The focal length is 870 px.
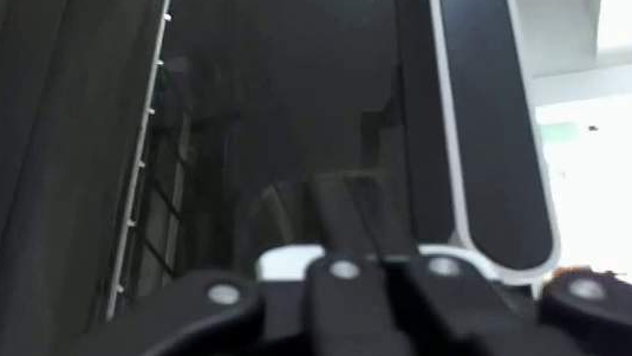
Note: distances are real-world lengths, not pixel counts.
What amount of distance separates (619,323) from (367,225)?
4.1 centimetres

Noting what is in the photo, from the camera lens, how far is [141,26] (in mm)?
334

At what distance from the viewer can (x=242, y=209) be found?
11.34 inches

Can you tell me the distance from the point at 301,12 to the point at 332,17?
1.2 cm

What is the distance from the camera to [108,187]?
29.7 cm

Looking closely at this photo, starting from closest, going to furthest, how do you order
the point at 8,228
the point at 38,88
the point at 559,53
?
the point at 8,228 < the point at 38,88 < the point at 559,53

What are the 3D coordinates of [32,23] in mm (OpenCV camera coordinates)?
(-112, -61, 329)

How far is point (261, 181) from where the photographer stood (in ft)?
0.958

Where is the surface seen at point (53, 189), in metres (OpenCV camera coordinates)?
(-0.091, 0.004, 0.291)

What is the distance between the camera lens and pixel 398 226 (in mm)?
148

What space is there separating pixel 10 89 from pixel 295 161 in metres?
0.113

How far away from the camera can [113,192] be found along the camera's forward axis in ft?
0.970

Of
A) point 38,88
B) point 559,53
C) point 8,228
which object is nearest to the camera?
point 8,228

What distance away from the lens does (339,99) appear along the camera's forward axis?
301 mm

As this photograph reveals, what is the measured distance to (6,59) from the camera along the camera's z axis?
0.320 meters

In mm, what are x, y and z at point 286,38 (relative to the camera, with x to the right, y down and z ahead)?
(-11, -52, 320)

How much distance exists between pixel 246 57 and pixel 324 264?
198mm

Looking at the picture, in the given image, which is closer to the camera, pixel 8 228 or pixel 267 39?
pixel 8 228

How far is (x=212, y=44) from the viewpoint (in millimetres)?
325

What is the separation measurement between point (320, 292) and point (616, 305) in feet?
0.128

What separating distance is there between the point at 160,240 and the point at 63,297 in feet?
0.120

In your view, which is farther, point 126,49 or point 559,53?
point 559,53
